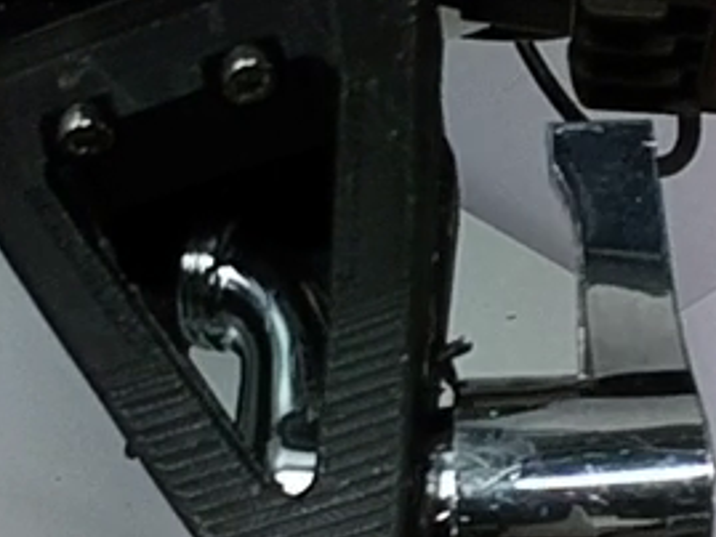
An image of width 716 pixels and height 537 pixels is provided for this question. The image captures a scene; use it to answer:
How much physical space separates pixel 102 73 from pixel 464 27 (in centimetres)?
6.8

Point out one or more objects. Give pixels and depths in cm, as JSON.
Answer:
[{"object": "silver tap", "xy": [584, 501], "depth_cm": 9.3}]

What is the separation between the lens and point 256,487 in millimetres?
93

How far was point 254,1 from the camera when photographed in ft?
0.342

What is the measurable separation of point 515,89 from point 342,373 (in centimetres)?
64.4

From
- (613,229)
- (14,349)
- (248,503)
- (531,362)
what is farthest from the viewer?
(531,362)

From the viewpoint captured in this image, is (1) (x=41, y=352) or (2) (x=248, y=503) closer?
(2) (x=248, y=503)

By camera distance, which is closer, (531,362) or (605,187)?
(605,187)

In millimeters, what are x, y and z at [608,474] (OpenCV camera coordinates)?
(26, 22, 93)

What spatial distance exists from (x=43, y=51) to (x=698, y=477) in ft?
0.296

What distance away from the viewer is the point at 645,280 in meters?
0.107

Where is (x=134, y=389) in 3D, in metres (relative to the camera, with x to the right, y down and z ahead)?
(-0.024, 0.013, 0.097)

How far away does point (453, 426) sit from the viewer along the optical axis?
98mm

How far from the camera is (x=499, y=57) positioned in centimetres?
68.5

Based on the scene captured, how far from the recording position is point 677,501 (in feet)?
0.301

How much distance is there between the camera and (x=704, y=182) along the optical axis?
0.790 metres

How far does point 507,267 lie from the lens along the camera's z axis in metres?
0.791

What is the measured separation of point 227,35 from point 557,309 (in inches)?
28.81
